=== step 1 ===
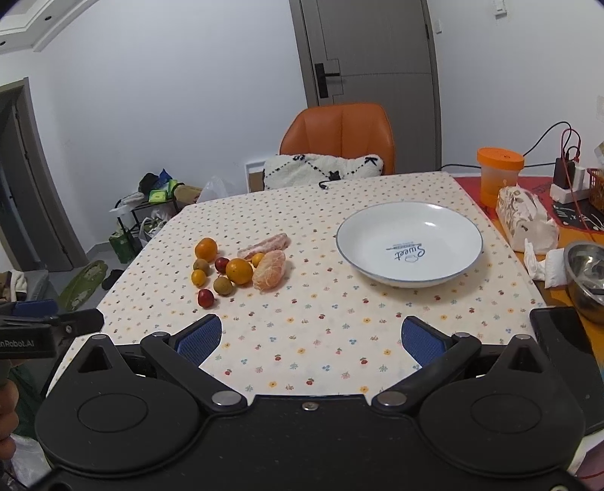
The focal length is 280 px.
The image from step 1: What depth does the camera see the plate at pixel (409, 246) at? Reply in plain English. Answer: It's about 398mm away.
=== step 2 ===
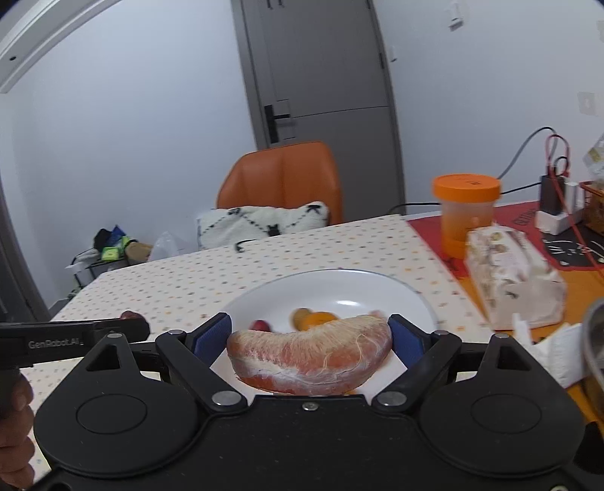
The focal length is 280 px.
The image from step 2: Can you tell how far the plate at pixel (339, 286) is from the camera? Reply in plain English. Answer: Estimated at 300mm.
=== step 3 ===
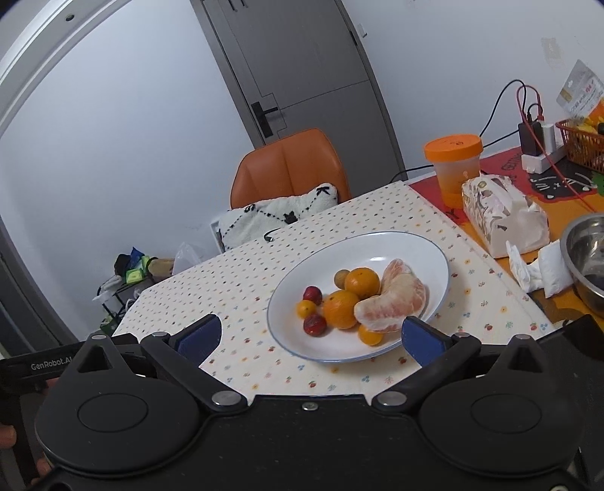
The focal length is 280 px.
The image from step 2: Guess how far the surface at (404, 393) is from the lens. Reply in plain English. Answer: Somewhere near 58mm.
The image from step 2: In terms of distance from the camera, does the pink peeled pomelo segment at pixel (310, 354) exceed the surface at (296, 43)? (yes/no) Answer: no
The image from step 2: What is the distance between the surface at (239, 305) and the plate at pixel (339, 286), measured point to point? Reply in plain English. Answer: Approximately 108mm.
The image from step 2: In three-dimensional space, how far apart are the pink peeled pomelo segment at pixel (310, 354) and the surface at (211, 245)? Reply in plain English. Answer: approx 862mm
